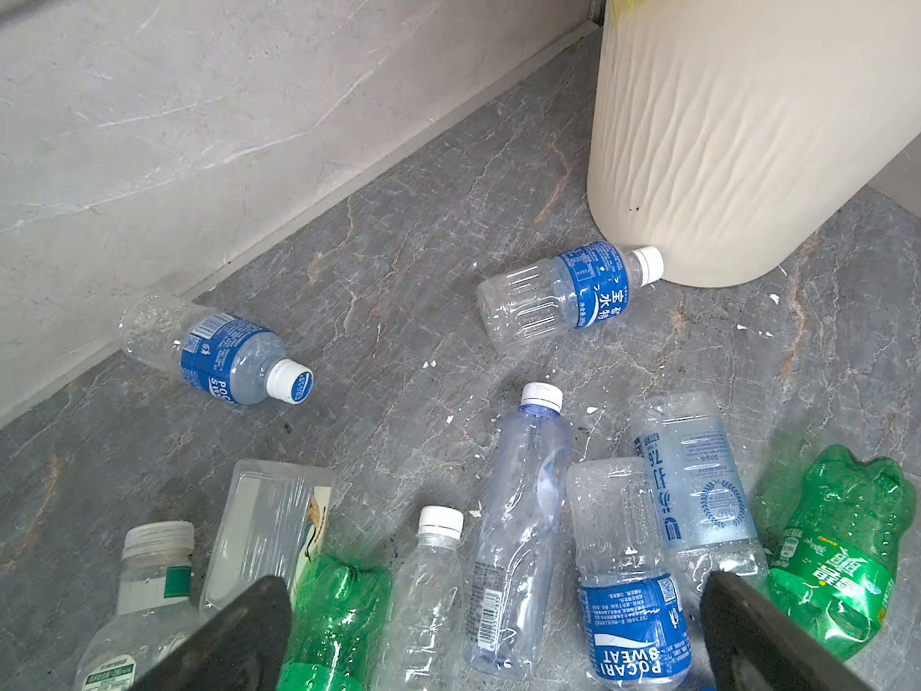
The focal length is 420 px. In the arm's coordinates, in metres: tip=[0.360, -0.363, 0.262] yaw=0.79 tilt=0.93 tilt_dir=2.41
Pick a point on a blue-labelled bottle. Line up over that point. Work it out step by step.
Blue-labelled bottle: pixel (632, 624)
Where the gripper would land: (511, 590)
Gap right in the picture ~ 0.072 m
Gap up in the picture ~ -0.017 m
Picture right, in the arm's axes = (cos(yaw), sin(yaw)) = (cos(0.79), sin(0.79)) = (0.704, 0.710)
Picture up, in the arm's axes = (-sin(yaw), cos(yaw)) = (-0.710, 0.704)
Move = gap right * picture right + gap up * picture up = 0.072 * (0.704, 0.710) + (-0.017) * (-0.710, 0.704) = (0.063, 0.039) m
Target = tip + move = (0.360, -0.363) + (0.063, 0.039) = (0.423, -0.324) m
Length of the move = sqrt(0.063**2 + 0.039**2) = 0.074 m
Already lined up (within 0.02 m)? 0.074 >= 0.02, so no
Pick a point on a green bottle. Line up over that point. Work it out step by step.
Green bottle: pixel (325, 649)
Where the gripper would land: (511, 590)
Gap right in the picture ~ -0.114 m
Gap up in the picture ~ -0.030 m
Picture right, in the arm's axes = (cos(yaw), sin(yaw)) = (cos(0.79), sin(0.79)) = (0.704, 0.710)
Picture up, in the arm's axes = (-sin(yaw), cos(yaw)) = (-0.710, 0.704)
Move = gap right * picture right + gap up * picture up = -0.114 * (0.704, 0.710) + (-0.030) * (-0.710, 0.704) = (-0.059, -0.102) m
Target = tip + move = (0.360, -0.363) + (-0.059, -0.102) = (0.301, -0.465) m
Length of the move = sqrt((-0.059)**2 + (-0.102)**2) = 0.118 m
Already lined up (within 0.02 m)? 0.118 >= 0.02, so no
